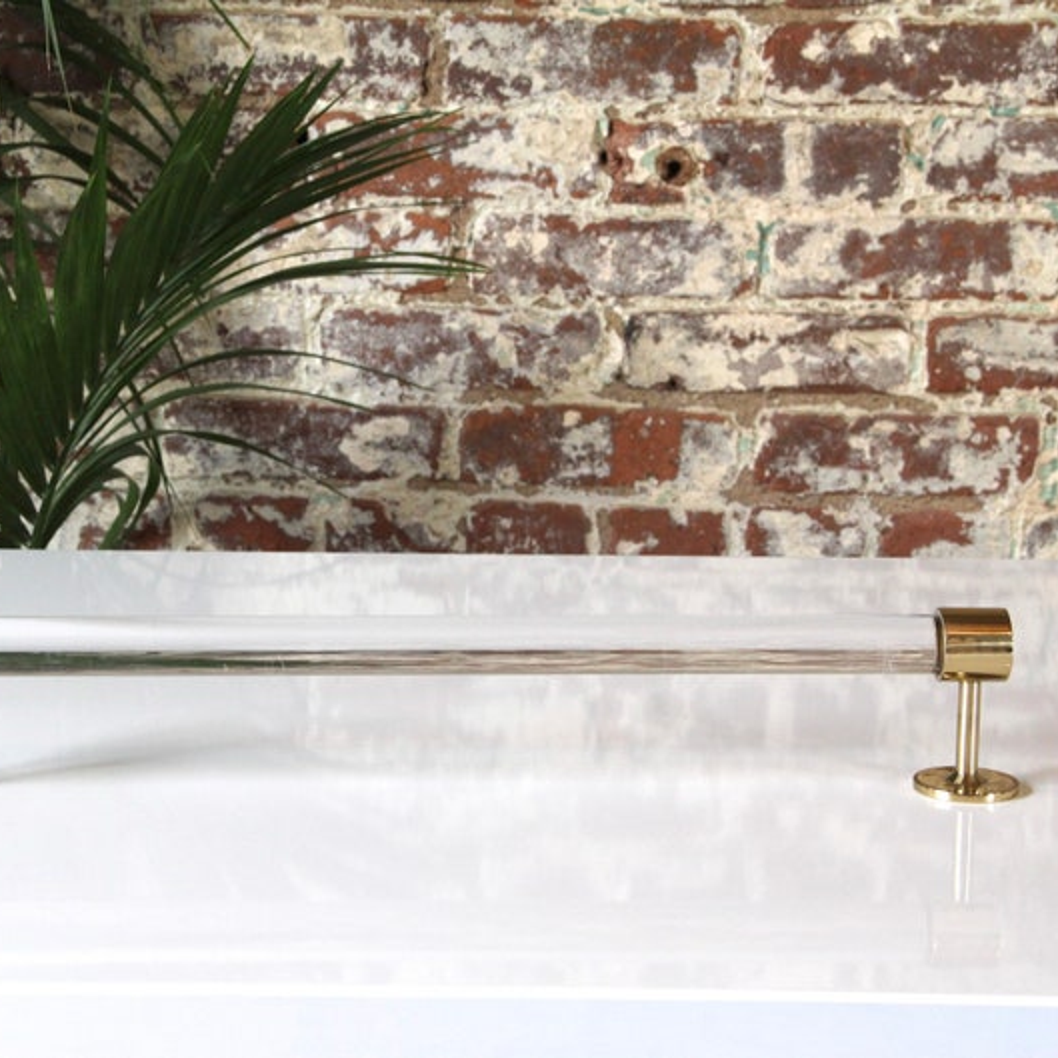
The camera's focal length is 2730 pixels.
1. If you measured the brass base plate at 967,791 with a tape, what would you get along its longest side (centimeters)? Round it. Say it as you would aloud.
five centimetres
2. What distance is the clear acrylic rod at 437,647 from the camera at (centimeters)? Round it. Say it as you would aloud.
one hundred seventeen centimetres
